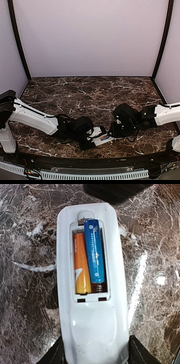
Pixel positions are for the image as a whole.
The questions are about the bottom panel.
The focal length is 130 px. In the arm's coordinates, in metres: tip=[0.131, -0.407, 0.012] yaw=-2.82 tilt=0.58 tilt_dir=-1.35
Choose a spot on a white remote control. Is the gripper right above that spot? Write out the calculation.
White remote control: pixel (93, 322)
Going straight down, the gripper lands at: (97, 342)
Error right in the picture ≈ -0.004 m
Error up in the picture ≈ 0.020 m
Picture right, in the arm's axes = (cos(yaw), sin(yaw)) = (cos(-2.82), sin(-2.82)) = (-0.949, -0.316)
Picture up, in the arm's axes = (-sin(yaw), cos(yaw)) = (0.316, -0.949)
Move = error right × picture right + error up × picture up = -0.004 × (-0.949, -0.316) + 0.020 × (0.316, -0.949) = (0.010, -0.018) m
New position = tip + move = (0.131, -0.407) + (0.010, -0.018) = (0.141, -0.425) m
Distance to move = √(0.010² + (-0.018)²) = 0.021 m
Lined up (within 0.02 m)? 0.021 ≥ 0.02, so no
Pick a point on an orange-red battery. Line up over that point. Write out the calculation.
Orange-red battery: pixel (82, 264)
Going straight down, the gripper lands at: (97, 342)
Error right in the picture ≈ -0.010 m
Error up in the picture ≈ 0.058 m
Picture right, in the arm's axes = (cos(yaw), sin(yaw)) = (cos(-2.82), sin(-2.82)) = (-0.949, -0.316)
Picture up, in the arm's axes = (-sin(yaw), cos(yaw)) = (0.316, -0.949)
Move = error right × picture right + error up × picture up = -0.010 × (-0.949, -0.316) + 0.058 × (0.316, -0.949) = (0.028, -0.052) m
New position = tip + move = (0.131, -0.407) + (0.028, -0.052) = (0.159, -0.459) m
Distance to move = √(0.028² + (-0.052)²) = 0.059 m
Lined up already (within 0.02 m)? 0.059 ≥ 0.02, so no
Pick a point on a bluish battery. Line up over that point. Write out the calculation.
Bluish battery: pixel (93, 251)
Going straight down, the gripper lands at: (97, 342)
Error right in the picture ≈ -0.002 m
Error up in the picture ≈ 0.066 m
Picture right, in the arm's axes = (cos(yaw), sin(yaw)) = (cos(-2.82), sin(-2.82)) = (-0.949, -0.316)
Picture up, in the arm's axes = (-sin(yaw), cos(yaw)) = (0.316, -0.949)
Move = error right × picture right + error up × picture up = -0.002 × (-0.949, -0.316) + 0.066 × (0.316, -0.949) = (0.023, -0.062) m
New position = tip + move = (0.131, -0.407) + (0.023, -0.062) = (0.154, -0.469) m
Distance to move = √(0.023² + (-0.062)²) = 0.066 m
Lined up already (within 0.02 m)? 0.066 ≥ 0.02, so no
